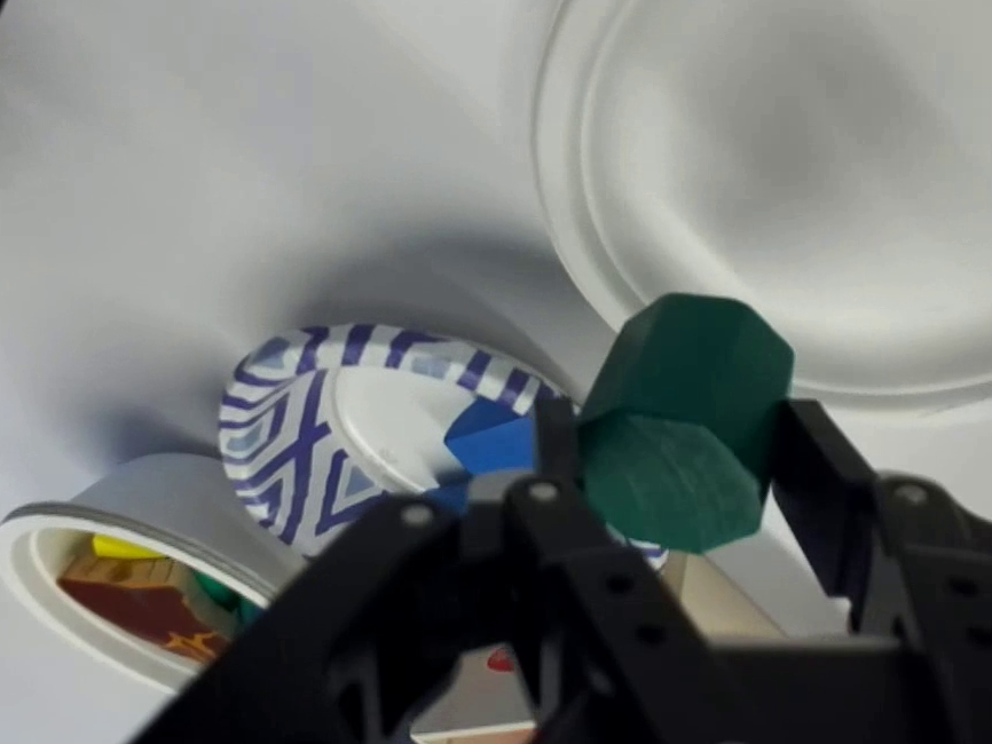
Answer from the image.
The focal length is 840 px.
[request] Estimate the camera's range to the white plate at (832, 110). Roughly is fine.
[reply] 18 cm
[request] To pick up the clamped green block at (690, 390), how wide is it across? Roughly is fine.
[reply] 4 cm
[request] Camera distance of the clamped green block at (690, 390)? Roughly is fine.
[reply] 16 cm
